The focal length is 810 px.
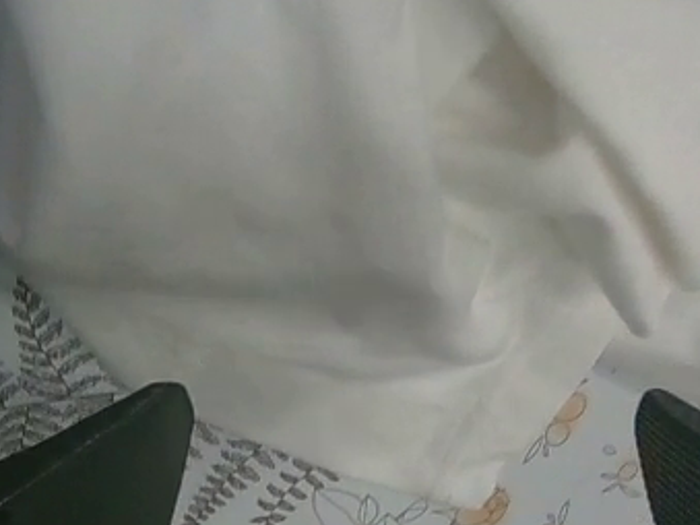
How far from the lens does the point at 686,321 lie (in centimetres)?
23.6

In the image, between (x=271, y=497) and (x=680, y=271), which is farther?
(x=271, y=497)

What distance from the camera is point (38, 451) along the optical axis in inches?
4.27

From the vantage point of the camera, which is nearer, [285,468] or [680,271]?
[680,271]

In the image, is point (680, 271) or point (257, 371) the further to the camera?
point (257, 371)

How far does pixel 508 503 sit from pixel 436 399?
54 mm

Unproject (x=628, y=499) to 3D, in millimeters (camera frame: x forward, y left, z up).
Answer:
(282, -101, -85)

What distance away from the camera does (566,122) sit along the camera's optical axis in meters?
0.17

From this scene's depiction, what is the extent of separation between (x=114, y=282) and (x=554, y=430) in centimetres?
15.1

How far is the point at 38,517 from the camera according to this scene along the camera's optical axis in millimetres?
94

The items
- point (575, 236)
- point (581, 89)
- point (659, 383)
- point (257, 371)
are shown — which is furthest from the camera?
point (659, 383)

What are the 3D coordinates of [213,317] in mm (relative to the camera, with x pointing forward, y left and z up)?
(185, 30, -13)

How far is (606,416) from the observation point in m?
0.26

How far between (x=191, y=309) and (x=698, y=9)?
12.8 cm

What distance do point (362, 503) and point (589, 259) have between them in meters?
0.11

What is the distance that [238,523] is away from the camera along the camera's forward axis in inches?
9.06

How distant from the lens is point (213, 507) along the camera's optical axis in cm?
22.6

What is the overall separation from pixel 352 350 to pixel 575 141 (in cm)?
7.7

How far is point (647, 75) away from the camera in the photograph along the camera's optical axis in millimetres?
164

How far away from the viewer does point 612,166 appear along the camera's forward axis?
0.17 metres

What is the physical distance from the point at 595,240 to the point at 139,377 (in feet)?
0.37

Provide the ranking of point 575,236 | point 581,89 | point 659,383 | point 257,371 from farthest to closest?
point 659,383 > point 257,371 > point 575,236 > point 581,89

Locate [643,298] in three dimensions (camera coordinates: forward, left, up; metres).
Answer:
(0.189, -0.070, -0.009)
